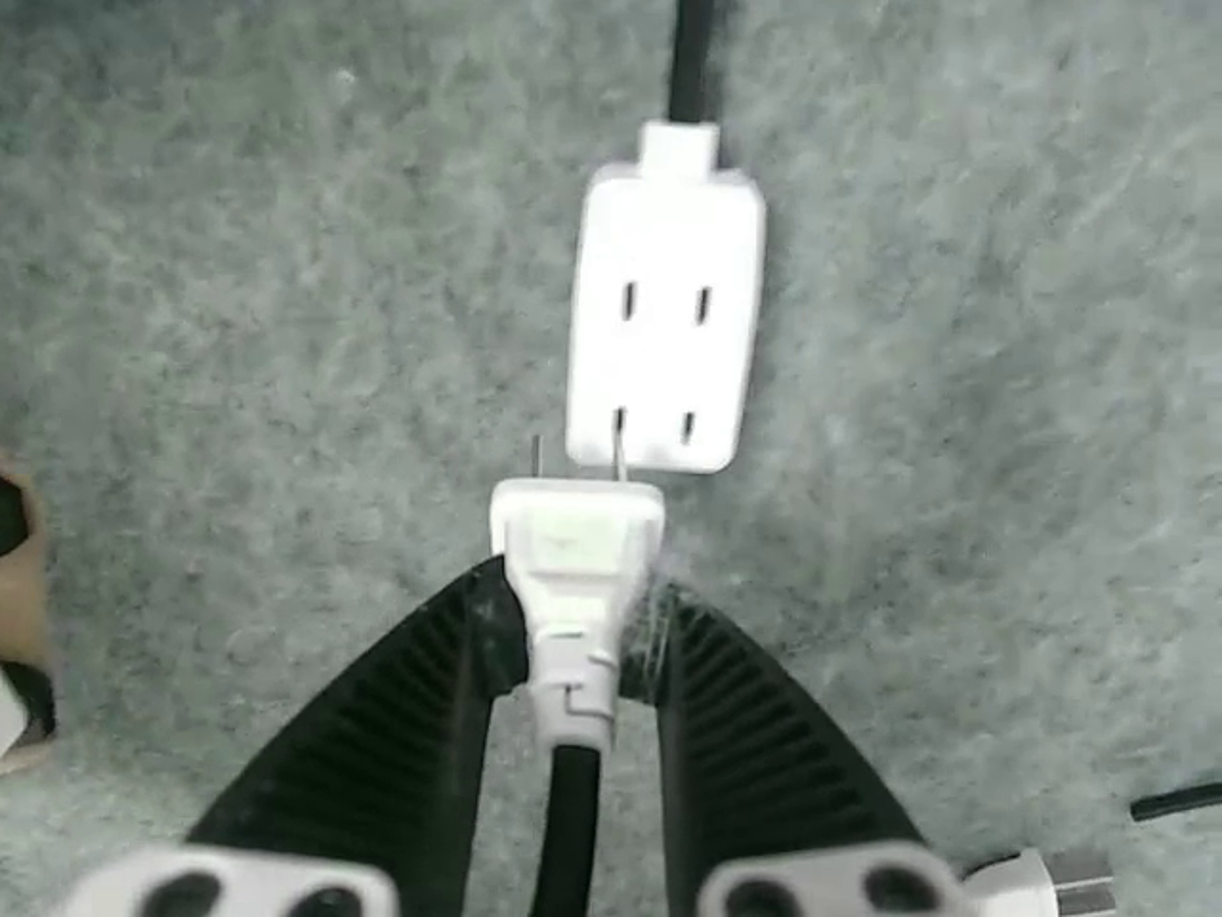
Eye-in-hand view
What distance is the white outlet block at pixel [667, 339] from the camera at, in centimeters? Roughly 15.6 centimeters.
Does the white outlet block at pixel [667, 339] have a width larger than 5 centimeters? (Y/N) N.
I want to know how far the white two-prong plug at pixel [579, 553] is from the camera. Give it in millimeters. Roughly 123 millimeters.
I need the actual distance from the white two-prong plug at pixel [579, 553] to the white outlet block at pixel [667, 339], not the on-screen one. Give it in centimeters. Roughly 5.0 centimeters.
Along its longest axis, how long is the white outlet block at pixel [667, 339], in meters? Roughly 0.062 meters.
